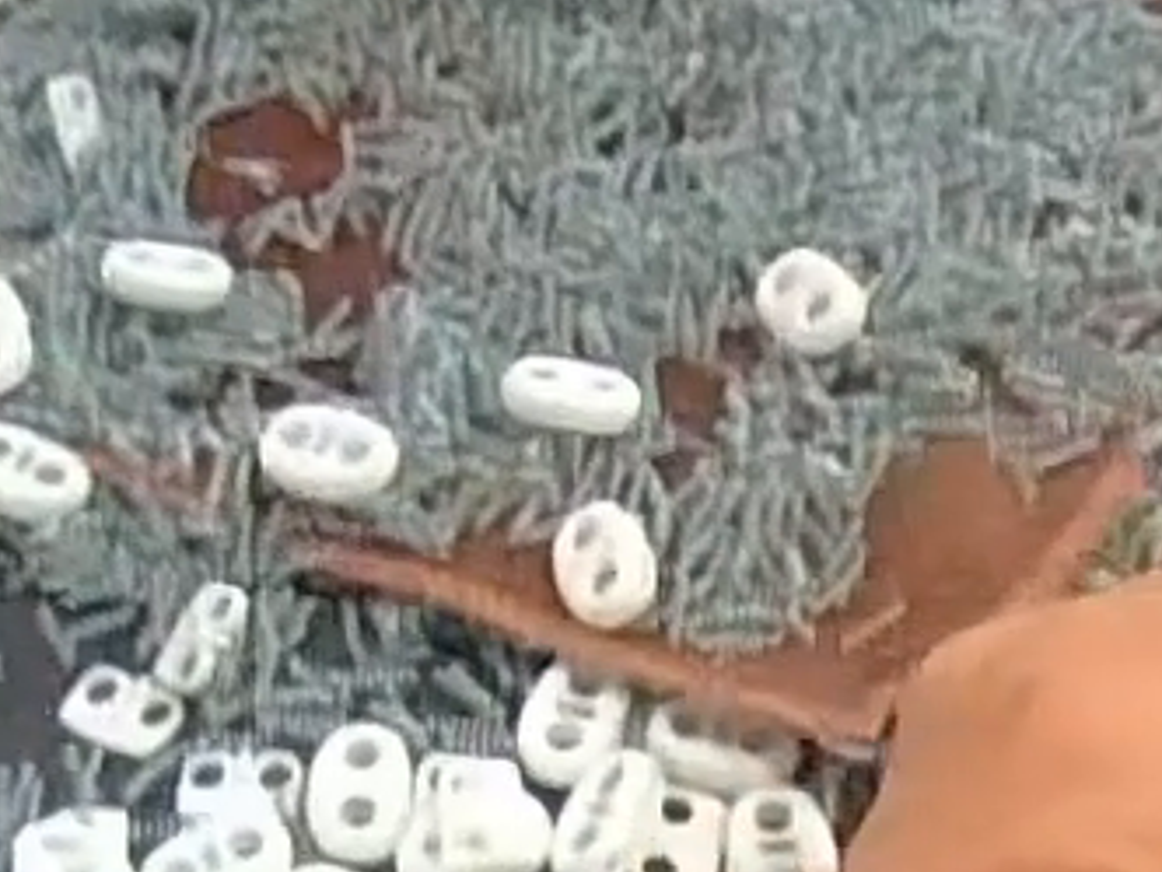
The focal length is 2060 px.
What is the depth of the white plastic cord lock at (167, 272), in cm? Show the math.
Edge pixels: (99, 266), (234, 281)
Real span ≈ 2.4 cm
Apparent span = √((234 - 99)² + (281 - 266)²) = 136 px
Distance from the camera = focal length · real span / apparent span = 2060 · 2.4 / 136 = 36.4 cm
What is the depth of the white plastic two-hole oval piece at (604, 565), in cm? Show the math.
Edge pixels: (604, 500), (604, 632)
Real span ≈ 2.0 cm
Apparent span = 632 - 500 = 132 px
Distance from the camera = focal length · real span / apparent span = 2060 · 2.0 / 132 = 31.2 cm
